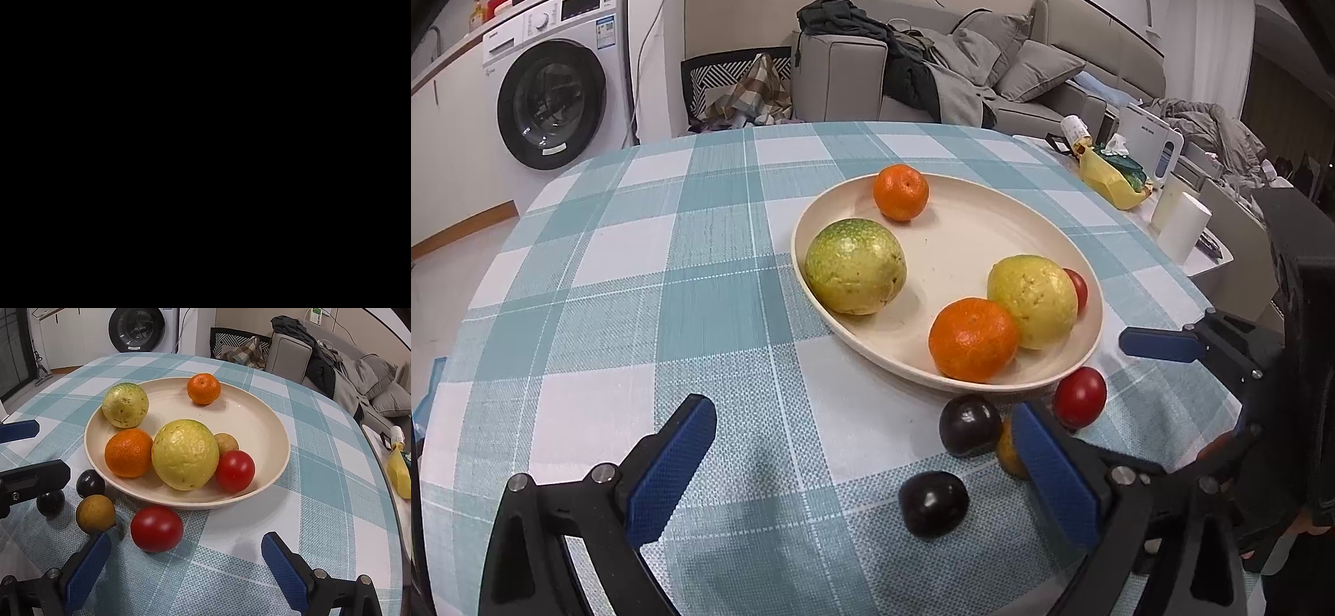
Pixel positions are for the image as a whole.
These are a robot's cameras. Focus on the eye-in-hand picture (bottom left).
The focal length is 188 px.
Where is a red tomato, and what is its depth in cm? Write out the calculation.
Location: (157, 529)
Opposite edges: (130, 529), (183, 528)
Size in pixels = √((183 − 130)² + (529 − 528)²) = 53 px
True size ≈ 3.3 cm
Depth = focal length × true size ÷ size in pixels = 188 × 3.3 ÷ 53 = 11.7 cm
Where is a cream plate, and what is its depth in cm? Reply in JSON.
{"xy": [253, 418], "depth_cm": 21.3}
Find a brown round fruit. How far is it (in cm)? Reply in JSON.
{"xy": [96, 513], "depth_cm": 10.6}
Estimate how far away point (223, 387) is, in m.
0.231
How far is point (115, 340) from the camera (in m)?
1.130
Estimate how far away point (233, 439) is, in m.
0.158
